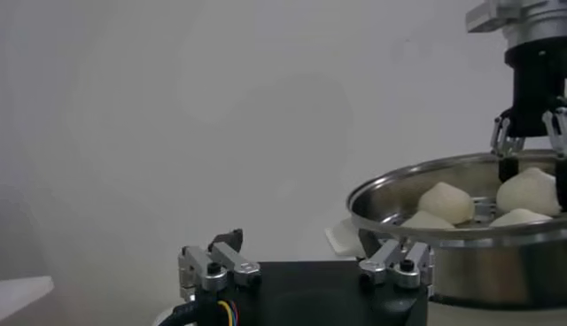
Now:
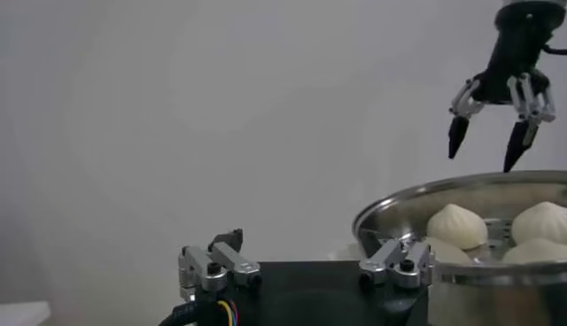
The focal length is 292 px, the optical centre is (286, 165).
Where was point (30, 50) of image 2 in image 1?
[22, 29]
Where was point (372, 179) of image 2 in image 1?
[366, 162]
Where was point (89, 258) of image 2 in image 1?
[87, 239]
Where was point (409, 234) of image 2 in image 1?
[401, 212]
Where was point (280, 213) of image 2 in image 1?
[276, 195]
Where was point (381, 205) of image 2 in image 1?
[375, 184]
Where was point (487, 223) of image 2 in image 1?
[475, 201]
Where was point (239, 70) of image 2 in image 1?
[235, 52]
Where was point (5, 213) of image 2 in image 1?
[2, 195]
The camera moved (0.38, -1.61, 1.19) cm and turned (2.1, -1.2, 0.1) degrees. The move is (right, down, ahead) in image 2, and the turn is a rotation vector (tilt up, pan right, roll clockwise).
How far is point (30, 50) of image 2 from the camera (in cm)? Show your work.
Match in image 1: (22, 29)
Lens distortion: small
Corrected for the turn = (22, 29) rotated by (-2.1, 1.2, -0.1) degrees = (37, 45)
Parallax in x = 37 - 30 = 7 px, too small to triangulate
Estimated depth ≈ 60.5 cm
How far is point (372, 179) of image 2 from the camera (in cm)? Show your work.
Match in image 1: (366, 162)
Lens distortion: small
Corrected for the turn = (366, 162) rotated by (-2.1, 1.2, -0.1) degrees = (373, 173)
Parallax in y = 173 - 179 = -6 px, too small to triangulate
Estimated depth ≈ 67.1 cm
